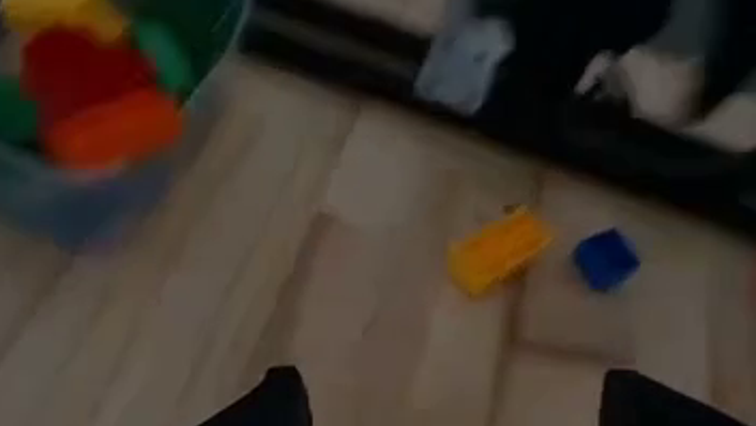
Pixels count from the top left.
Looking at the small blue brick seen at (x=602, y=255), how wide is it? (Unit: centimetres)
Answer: 3.9
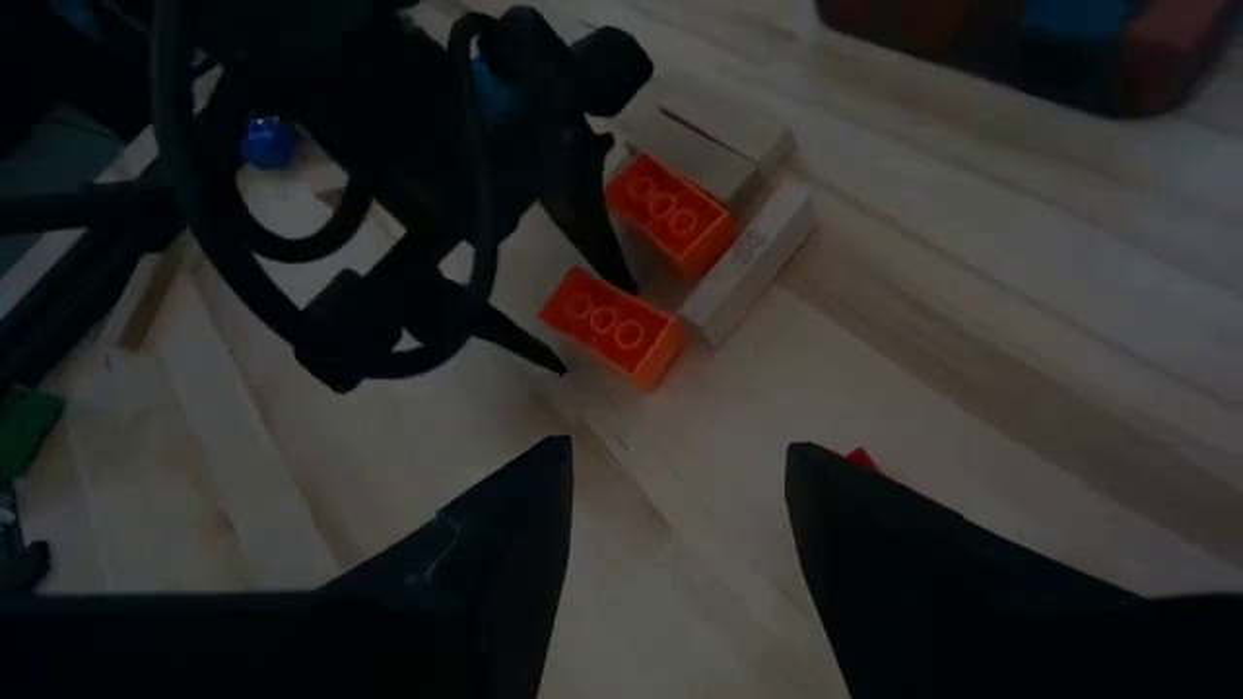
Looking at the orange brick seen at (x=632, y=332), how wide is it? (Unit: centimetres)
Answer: 3.1
